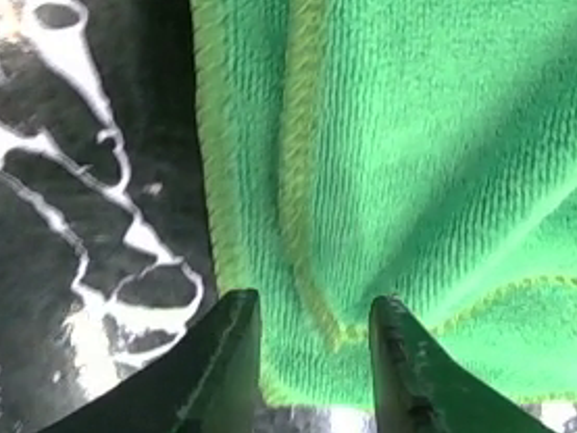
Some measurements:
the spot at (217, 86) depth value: 14.1 centimetres
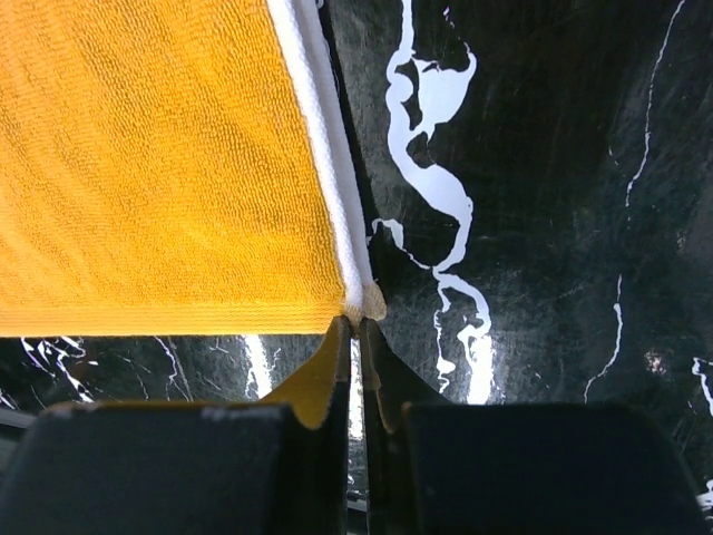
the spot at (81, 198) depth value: 16.3 centimetres
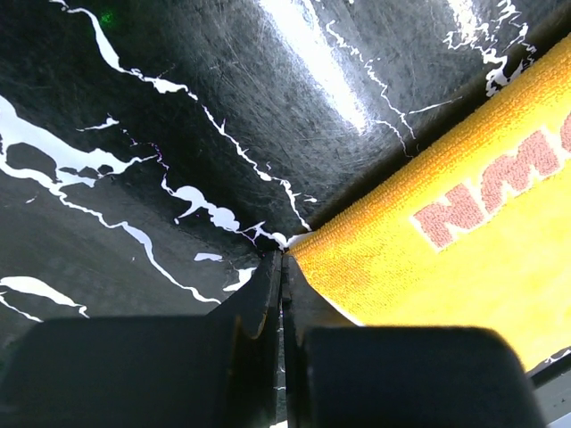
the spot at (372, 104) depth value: 12.3 centimetres
